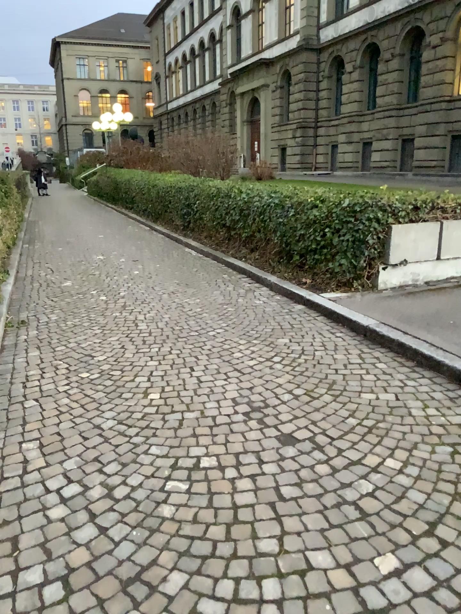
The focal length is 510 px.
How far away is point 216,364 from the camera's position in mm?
3846

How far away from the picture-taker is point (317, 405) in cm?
318

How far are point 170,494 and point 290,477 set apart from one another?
58 cm

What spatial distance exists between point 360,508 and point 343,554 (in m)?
0.30

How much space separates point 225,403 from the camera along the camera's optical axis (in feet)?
10.6

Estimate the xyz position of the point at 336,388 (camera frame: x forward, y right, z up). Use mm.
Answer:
(3414, 717, -595)

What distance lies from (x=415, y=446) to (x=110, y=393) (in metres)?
1.92

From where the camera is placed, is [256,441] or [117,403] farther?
[117,403]

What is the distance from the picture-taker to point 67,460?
8.63ft

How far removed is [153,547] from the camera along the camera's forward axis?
202cm

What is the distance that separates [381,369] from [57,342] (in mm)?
2691

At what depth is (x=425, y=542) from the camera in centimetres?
201

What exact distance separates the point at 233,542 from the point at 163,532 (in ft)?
0.97

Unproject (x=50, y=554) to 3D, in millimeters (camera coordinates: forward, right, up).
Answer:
(2008, -709, -1005)

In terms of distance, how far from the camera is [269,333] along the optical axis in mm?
4531

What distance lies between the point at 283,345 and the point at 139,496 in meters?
2.16

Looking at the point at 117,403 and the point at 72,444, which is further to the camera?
the point at 117,403

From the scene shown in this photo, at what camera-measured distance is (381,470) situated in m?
2.48

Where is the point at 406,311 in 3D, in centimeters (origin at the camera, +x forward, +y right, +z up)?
(462, 160, -11)

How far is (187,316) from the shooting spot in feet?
16.4
